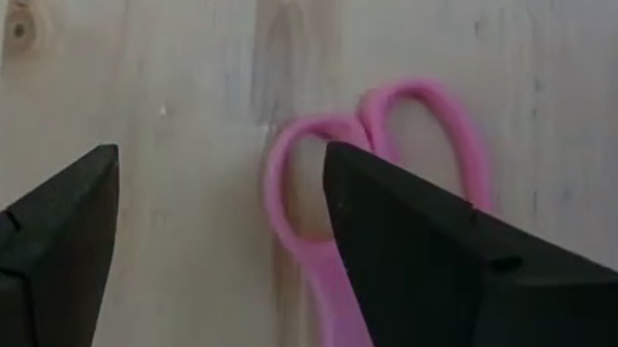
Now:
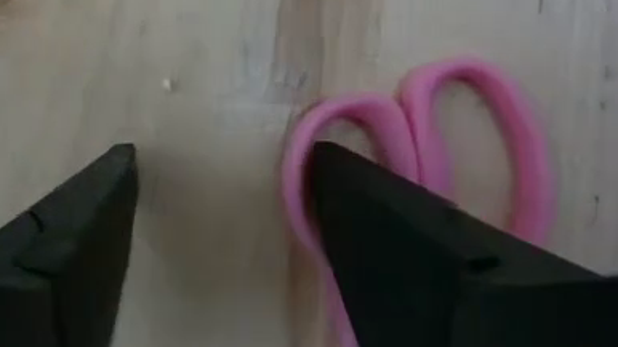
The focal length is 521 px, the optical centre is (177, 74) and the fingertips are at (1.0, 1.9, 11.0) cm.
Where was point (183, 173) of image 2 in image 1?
[178, 186]
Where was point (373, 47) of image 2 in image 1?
[335, 72]
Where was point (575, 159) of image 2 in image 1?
[513, 161]
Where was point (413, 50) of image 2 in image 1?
[370, 73]
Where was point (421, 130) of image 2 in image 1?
[379, 141]
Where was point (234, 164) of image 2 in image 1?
[222, 176]
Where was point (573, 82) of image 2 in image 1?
[508, 94]
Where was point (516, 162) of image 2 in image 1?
[463, 166]
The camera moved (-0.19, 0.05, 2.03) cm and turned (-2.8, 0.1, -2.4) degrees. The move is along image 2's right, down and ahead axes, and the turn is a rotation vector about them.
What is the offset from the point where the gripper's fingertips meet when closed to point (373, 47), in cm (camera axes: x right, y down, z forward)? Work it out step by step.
Match in image 1: (335, 72)
Lens distortion: small
Corrected for the turn = (335, 72) rotated by (2.8, -0.1, 2.4) degrees = (335, 53)
Disparity in x = 335 - 373 = -38 px
Pixels from centre = 335 - 177 = 158 px
Depth = (focal length * move right - pixels from centre * move ahead) / disparity = (521 * (-0.19) - 158 * 2.03) / (-38) = (-98.99 - 320.74) / (-38) = -419.73 / (-38) = 11.0 cm
Right of the camera = (x - centre x) * depth / focal length = (373 - 177) * 11.0 / 521 = 4.1 cm
Down from the camera = (y - centre y) * depth / focal length = (47 - 74) * 11.0 / 521 = -0.6 cm
Offset = (right, down, depth) - fingertips = (4.1, -0.6, 11.0) - (1.0, 1.9, 11.0) = (3.1, -2.5, 0.0) cm
If I closed now, would that point be between the fingertips? no
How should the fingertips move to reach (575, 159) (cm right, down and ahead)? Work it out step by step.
Match in image 1: (513, 161)
Lens distortion: small
Corrected for the turn = (513, 161) rotated by (2.8, -0.1, 2.4) degrees = (506, 149)
Disparity in x = 506 - 575 = -69 px
Pixels from centre = 506 - 177 = 329 px
Depth = (focal length * move right - pixels from centre * move ahead) / disparity = (521 * (-0.19) - 329 * 2.03) / (-69) = (-98.99 - 667.87) / (-69) = -766.86 / (-69) = 11.1 cm
Right of the camera = (x - centre x) * depth / focal length = (575 - 177) * 11.1 / 521 = 8.5 cm
Down from the camera = (y - centre y) * depth / focal length = (159 - 74) * 11.1 / 521 = 1.8 cm
Offset = (right, down, depth) - fingertips = (8.5, 1.8, 11.1) - (1.0, 1.9, 11.0) = (7.5, -0.1, 0.1) cm
If I closed now, would that point be between the fingertips? no
